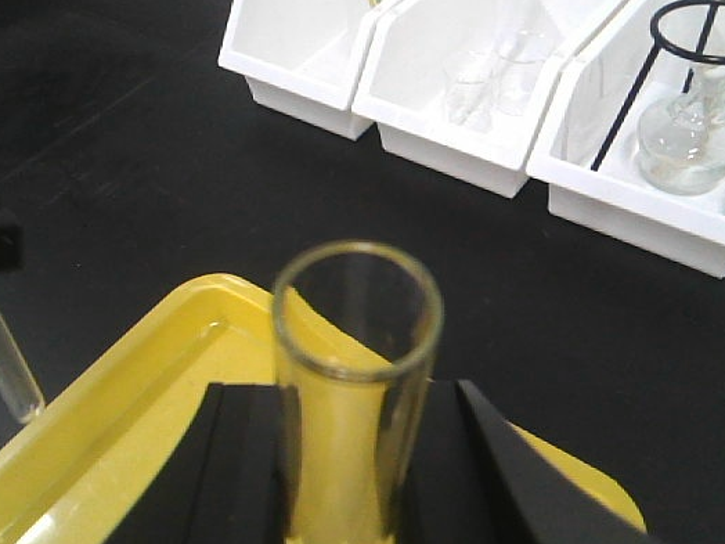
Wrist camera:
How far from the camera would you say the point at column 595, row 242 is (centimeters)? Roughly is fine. About 51 centimeters from the camera.
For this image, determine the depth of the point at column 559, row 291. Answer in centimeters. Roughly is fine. About 49 centimeters.
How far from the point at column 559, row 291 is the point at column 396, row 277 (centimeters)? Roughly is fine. My estimate is 42 centimeters.
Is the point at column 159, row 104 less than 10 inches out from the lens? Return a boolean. False
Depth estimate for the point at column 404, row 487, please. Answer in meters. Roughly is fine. The depth is 0.09 meters.
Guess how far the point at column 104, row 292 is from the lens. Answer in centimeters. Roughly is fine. 53 centimeters.
